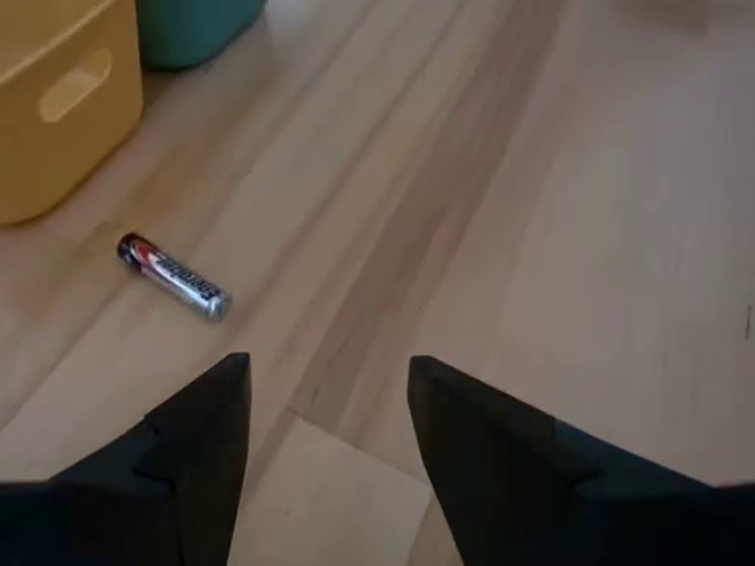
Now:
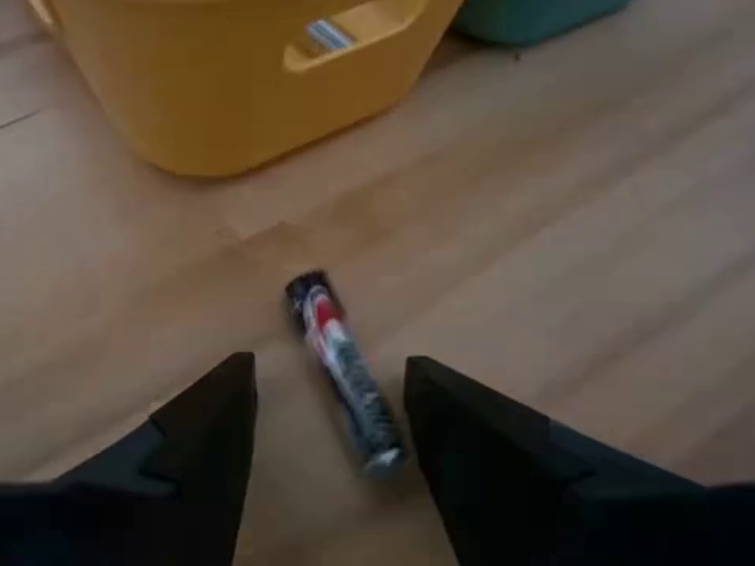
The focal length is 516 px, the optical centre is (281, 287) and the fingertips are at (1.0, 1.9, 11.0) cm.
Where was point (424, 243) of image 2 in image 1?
[192, 195]
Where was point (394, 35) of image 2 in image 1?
[105, 82]
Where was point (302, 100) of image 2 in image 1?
[68, 139]
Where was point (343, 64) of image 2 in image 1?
[82, 109]
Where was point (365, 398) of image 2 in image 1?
[189, 280]
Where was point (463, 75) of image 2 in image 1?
[178, 93]
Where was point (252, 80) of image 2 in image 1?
[29, 135]
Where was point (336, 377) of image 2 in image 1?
[168, 280]
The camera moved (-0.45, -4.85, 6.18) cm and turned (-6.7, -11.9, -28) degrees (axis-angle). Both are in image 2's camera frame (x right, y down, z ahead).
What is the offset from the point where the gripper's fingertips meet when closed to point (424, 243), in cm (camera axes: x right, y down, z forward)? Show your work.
Match in image 1: (192, 195)
Lens distortion: small
Corrected for the turn = (192, 195) rotated by (6.7, 11.9, 28) degrees = (365, 128)
Disparity in y = 128 − 243 = -115 px
Pixels from centre = 128 − 287 = -159 px
Depth = (focal length × move down − pixels from centre × move ahead) / disparity = (516 × (-4.85) − (-159) × 6.18) / (-115) = (-2502.6 − (-982.62)) / (-115) = -1519.98 / (-115) = 13.2 cm
Right of the camera = (x − centre x) × depth / focal length = (424 − 281) × 13.2 / 516 = 3.7 cm
Down from the camera = (y − centre y) × depth / focal length = (243 − 287) × 13.2 / 516 = -1.1 cm
From the fingertips = (right, down, depth) − fingertips = (3.7, -1.1, 13.2) − (1.0, 1.9, 11.0) = (2.7, -3.0, 2.2) cm
Would the fingertips close on that exact spot? no
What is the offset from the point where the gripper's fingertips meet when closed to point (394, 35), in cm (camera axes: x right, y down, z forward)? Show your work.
Match in image 1: (105, 82)
Lens distortion: small
Corrected for the turn = (105, 82) rotated by (6.7, 11.9, 28) degrees = (340, -19)
Disparity in x = 340 − 394 = -54 px
Pixels from centre = 340 − 281 = 59 px
Depth = (focal length × move right − pixels from centre × move ahead) / disparity = (516 × (-0.45) − 59 × 6.18) / (-54) = (-232.2 − 364.62) / (-54) = -596.82 / (-54) = 11.1 cm
Right of the camera = (x − centre x) × depth / focal length = (394 − 281) × 11.1 / 516 = 2.4 cm
Down from the camera = (y − centre y) × depth / focal length = (35 − 287) × 11.1 / 516 = -5.4 cm
From the fingertips = (right, down, depth) − fingertips = (2.4, -5.4, 11.1) − (1.0, 1.9, 11.0) = (1.4, -7.3, 0.1) cm
Would the fingertips close on that exact spot? no
